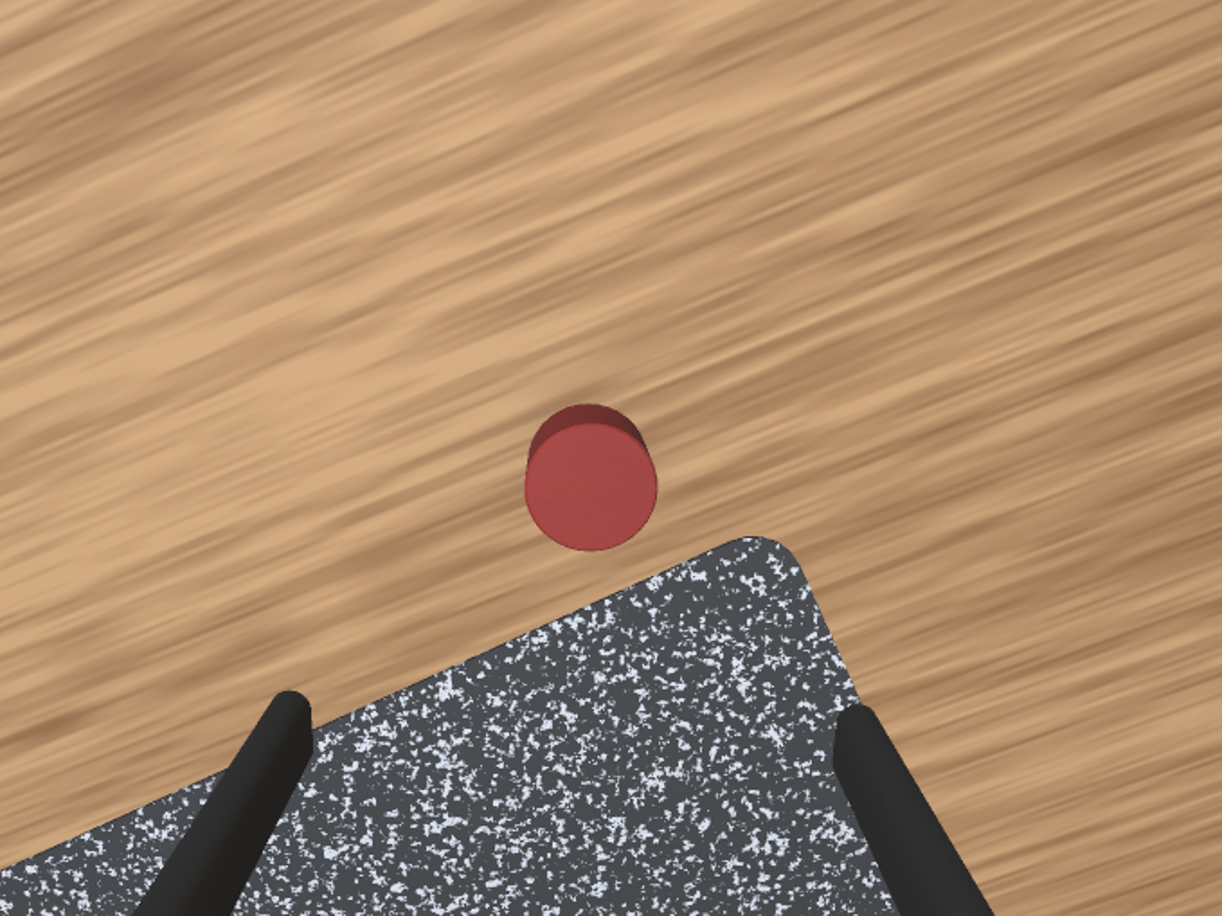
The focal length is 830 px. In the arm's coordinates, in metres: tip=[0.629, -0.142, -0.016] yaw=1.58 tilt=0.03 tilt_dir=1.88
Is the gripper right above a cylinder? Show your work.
Cylinder: at (589, 477)
Where the gripper would land: (566, 514)
Error right in the picture: about 0.005 m
Error up in the picture: about 0.008 m
Picture right, in the arm's axes = (cos(yaw), sin(yaw)) = (cos(1.58), sin(1.58)) = (-0.009, 1.000)
Picture up, in the arm's axes = (-sin(yaw), cos(yaw)) = (-1.000, -0.009)
Move = error right * picture right + error up * picture up = 0.005 * (-0.009, 1.000) + 0.008 * (-1.000, -0.009) = (-0.008, 0.005) m
Goal = tip + move = (0.629, -0.142) + (-0.008, 0.005) = (0.621, -0.137) m
Distance to move = sqrt((-0.008)^2 + 0.005^2) = 0.009 m
Lined up (within 0.02 m)? 0.009 < 0.02, so yes
